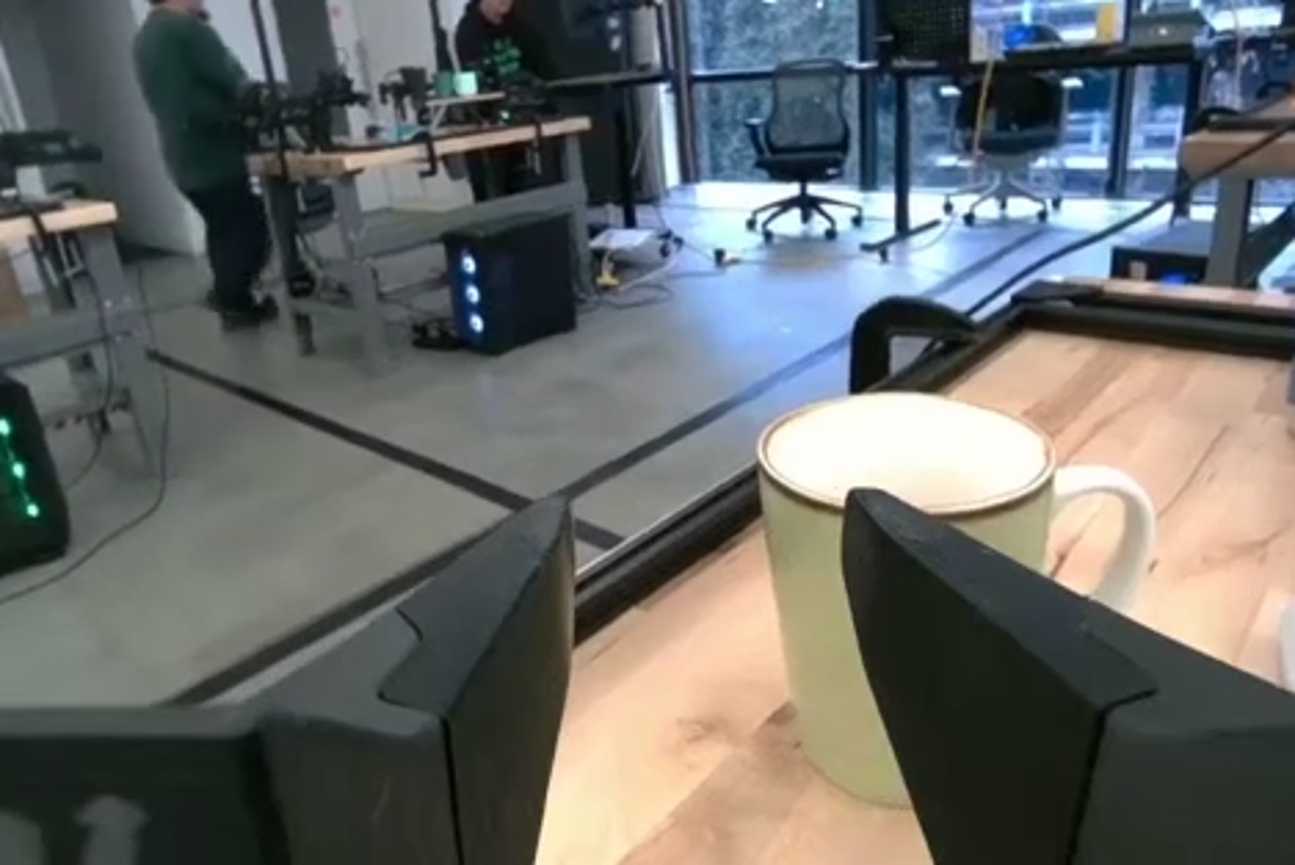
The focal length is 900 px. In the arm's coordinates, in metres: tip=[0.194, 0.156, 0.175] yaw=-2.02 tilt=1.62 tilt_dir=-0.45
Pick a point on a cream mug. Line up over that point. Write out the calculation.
Cream mug: at (818, 595)
Where the gripper would land: below the picture
Error right in the picture ≈ 0.044 m
Error up in the picture ≈ 0.152 m
Picture right, in the arm's axes = (cos(yaw), sin(yaw)) = (cos(-2.02), sin(-2.02)) = (-0.434, -0.901)
Picture up, in the arm's axes = (-sin(yaw), cos(yaw)) = (0.901, -0.434)
Move = error right × picture right + error up × picture up = 0.044 × (-0.434, -0.901) + 0.152 × (0.901, -0.434) = (0.118, -0.106) m
New position = tip + move = (0.194, 0.156) + (0.118, -0.106) = (0.312, 0.050) m
Distance to move = √(0.118² + (-0.106)²) = 0.159 m
Lined up before moving (within 0.02 m)? 0.159 ≥ 0.02, so no
